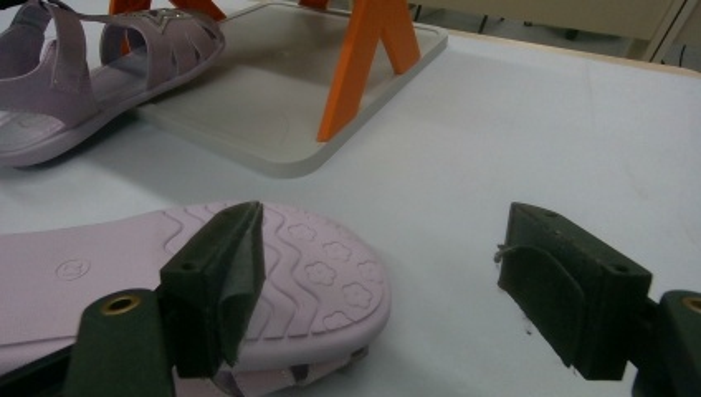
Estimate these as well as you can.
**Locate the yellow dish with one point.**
not in the image

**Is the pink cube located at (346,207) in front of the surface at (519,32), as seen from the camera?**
not in frame

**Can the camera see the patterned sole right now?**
yes

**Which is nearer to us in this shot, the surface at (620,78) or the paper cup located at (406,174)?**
no paper cup in this image

